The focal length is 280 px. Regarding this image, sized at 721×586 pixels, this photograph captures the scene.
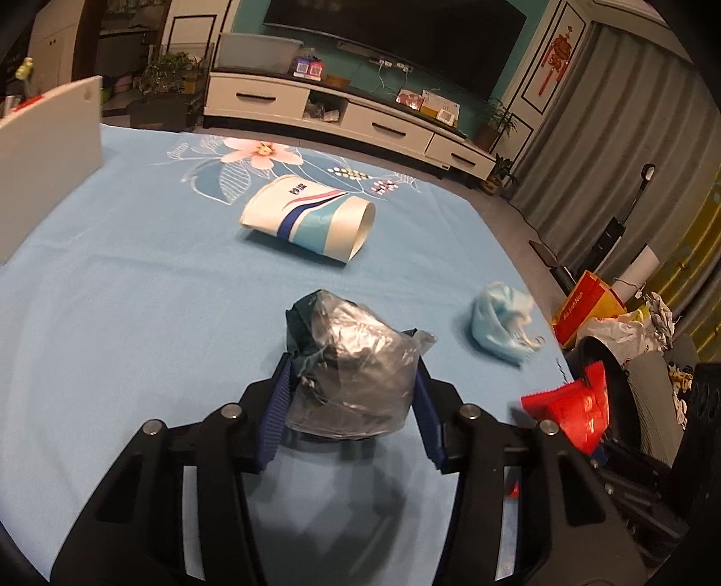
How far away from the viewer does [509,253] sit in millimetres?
1439

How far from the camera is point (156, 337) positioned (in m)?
0.13

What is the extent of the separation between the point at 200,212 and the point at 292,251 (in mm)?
93

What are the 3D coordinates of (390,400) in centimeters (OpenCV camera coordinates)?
(1.6, 4.1, 9.7)

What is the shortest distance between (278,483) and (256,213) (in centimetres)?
17.4

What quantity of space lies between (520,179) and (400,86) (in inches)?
56.91

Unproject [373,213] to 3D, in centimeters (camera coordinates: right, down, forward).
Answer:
(2.0, -6.1, 21.7)

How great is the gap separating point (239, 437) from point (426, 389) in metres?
0.06

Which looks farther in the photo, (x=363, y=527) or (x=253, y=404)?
(x=363, y=527)

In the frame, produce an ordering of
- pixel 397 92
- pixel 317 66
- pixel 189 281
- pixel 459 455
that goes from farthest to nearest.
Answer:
1. pixel 397 92
2. pixel 317 66
3. pixel 189 281
4. pixel 459 455

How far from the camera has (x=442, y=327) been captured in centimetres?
21.2

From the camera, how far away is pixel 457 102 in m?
1.63

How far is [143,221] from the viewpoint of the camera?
182 millimetres

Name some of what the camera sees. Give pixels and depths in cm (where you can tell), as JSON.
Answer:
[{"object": "white box", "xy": [45, 153]}, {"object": "crumpled grey plastic bag", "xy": [352, 361], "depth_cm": 9.8}, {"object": "paper cup", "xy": [311, 219], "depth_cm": 18.8}]

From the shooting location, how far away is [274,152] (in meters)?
0.32

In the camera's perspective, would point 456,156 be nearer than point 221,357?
No

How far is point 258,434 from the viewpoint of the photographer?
66mm

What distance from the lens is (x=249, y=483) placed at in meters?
0.10
